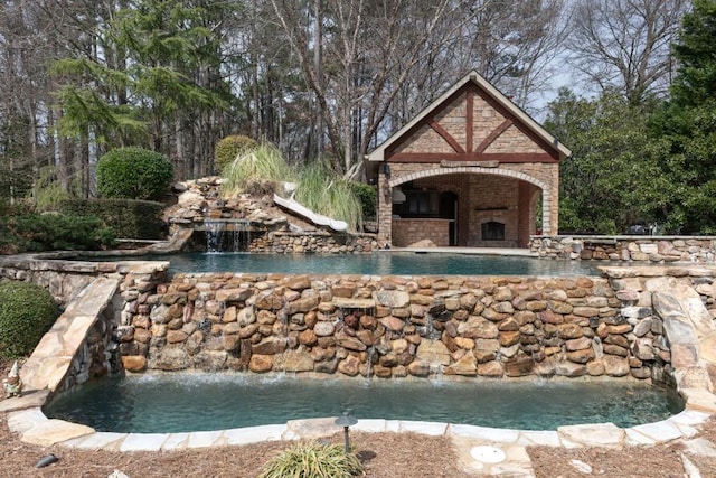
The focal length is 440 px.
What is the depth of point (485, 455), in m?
2.818
